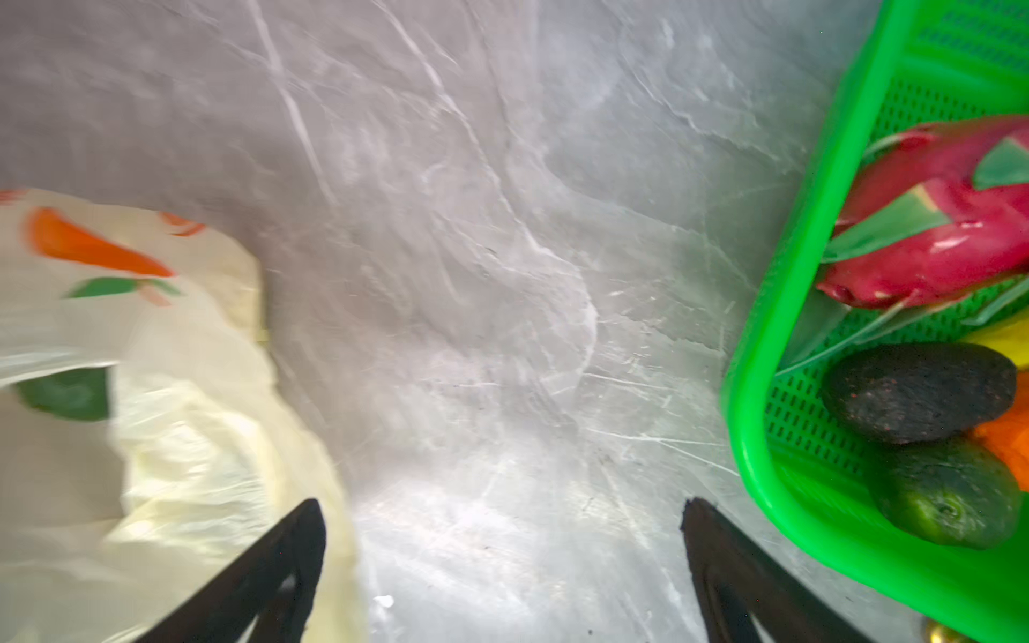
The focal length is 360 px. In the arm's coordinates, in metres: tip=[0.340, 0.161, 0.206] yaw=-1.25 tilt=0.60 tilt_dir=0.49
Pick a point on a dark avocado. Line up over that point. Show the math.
Dark avocado: at (918, 390)
Spot straight below the gripper: (528, 411)
Offset right in the image ≈ 0.225 m
Offset up in the image ≈ 0.020 m
Image right, in the arm's axes = (cos(yaw), sin(yaw)) = (cos(-1.25), sin(-1.25)) = (0.315, -0.949)
Image up, in the arm's axes = (-sin(yaw), cos(yaw)) = (0.949, 0.315)
Move = offset right × image right + offset up × image up = 0.225 × (0.315, -0.949) + 0.020 × (0.949, 0.315) = (0.090, -0.207) m
Target = tip + move = (0.340, 0.161) + (0.090, -0.207) = (0.430, -0.046) m
Length of the move = √(0.090² + (-0.207)²) = 0.226 m
Lined up to begin with (within 0.02 m)? 0.226 ≥ 0.02, so no
